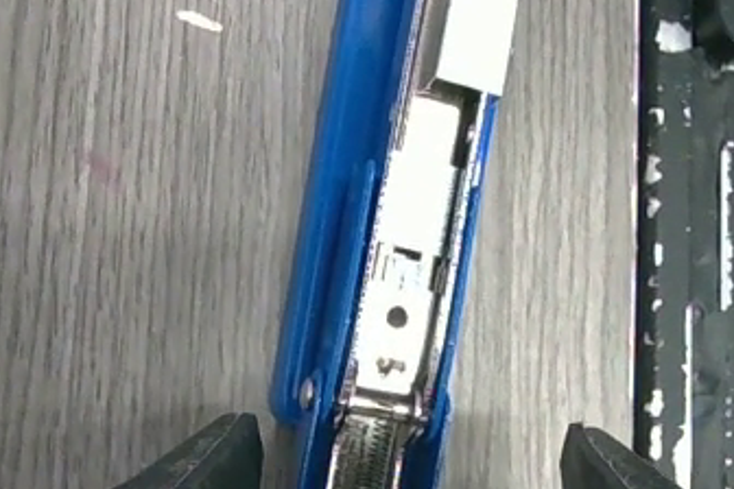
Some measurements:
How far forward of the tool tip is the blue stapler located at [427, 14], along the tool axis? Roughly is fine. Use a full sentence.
For the fingertips to be even with the blue stapler, the arm must advance 58 millimetres.

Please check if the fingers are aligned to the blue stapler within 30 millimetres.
no

